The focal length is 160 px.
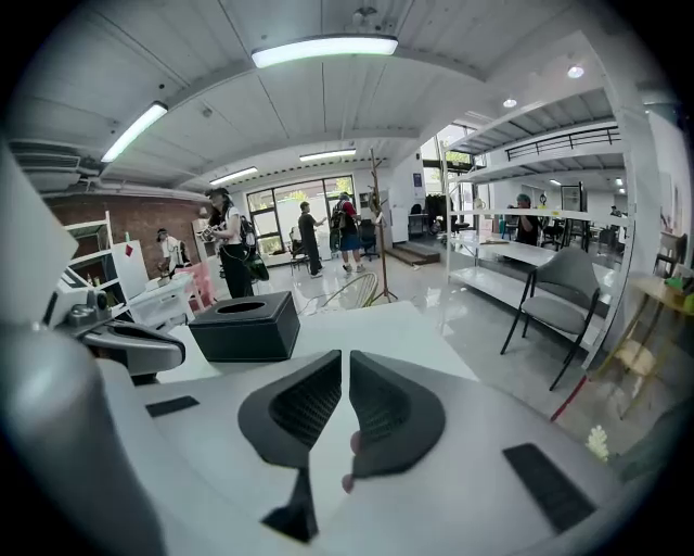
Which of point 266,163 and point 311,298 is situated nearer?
point 311,298

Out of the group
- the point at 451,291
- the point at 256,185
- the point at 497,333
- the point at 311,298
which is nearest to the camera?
the point at 497,333

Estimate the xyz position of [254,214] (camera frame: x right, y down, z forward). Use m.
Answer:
(-2.934, -1.876, 4.542)

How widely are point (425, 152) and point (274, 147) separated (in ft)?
15.705

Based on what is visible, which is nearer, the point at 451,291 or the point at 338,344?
the point at 338,344

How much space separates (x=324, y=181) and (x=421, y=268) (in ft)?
11.951

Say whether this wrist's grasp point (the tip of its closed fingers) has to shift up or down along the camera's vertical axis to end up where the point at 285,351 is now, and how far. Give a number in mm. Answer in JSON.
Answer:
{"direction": "down", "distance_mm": 83}

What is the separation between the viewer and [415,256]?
3441 mm

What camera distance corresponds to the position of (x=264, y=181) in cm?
425.2

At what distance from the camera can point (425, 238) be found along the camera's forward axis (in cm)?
492.1

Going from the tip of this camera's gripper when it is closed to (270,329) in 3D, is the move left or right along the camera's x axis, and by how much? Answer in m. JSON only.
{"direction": "left", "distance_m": 0.122}

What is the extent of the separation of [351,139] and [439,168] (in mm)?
3751

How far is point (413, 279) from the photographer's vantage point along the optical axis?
261.2 centimetres

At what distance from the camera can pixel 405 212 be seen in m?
4.496

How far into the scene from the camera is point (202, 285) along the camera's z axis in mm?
2043

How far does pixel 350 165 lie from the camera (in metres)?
4.316

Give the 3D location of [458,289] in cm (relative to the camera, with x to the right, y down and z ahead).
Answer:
(151.2, 20.1, 202.8)

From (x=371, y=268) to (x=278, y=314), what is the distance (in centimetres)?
325.8

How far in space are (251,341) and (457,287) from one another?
8.270ft

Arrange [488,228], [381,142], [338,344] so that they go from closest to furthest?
[338,344] < [381,142] < [488,228]

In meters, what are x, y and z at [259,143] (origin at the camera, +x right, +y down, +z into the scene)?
(-1.732, -2.549, 2.470)

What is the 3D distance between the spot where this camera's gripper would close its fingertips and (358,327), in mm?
264

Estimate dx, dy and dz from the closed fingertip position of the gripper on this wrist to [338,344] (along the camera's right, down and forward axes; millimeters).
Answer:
(-13, 87, 207)

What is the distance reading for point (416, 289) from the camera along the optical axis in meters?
2.289

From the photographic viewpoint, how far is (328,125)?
2378 mm

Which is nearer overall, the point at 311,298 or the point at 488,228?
the point at 311,298

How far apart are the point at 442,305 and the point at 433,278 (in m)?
0.863
